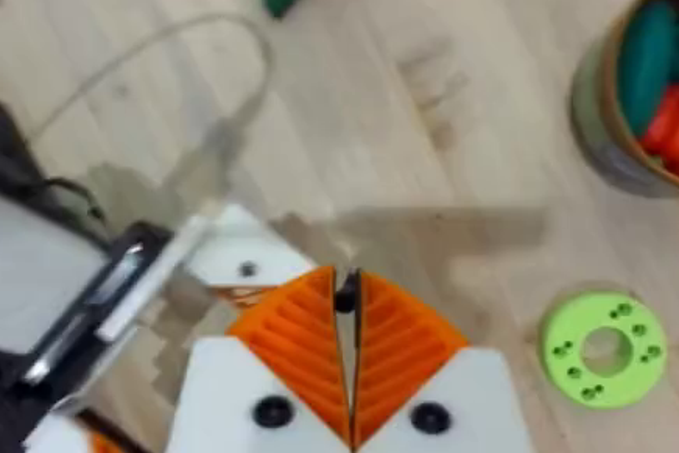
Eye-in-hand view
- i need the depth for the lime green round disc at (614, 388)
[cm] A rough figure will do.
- About 43cm.
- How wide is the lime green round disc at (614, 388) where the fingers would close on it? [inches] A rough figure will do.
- I'd say 4in.
